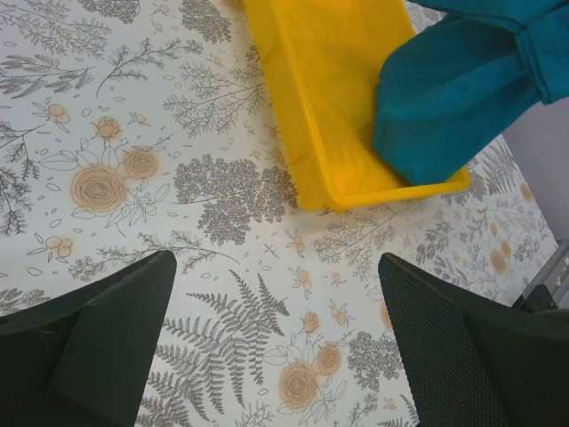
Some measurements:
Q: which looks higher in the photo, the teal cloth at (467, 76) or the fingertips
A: The teal cloth at (467, 76).
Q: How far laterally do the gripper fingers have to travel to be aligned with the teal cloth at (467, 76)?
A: Right by 20.6 centimetres.
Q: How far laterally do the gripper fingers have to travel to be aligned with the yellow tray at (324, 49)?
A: Right by 6.3 centimetres.
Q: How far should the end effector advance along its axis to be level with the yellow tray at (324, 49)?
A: Approx. 39.2 centimetres.
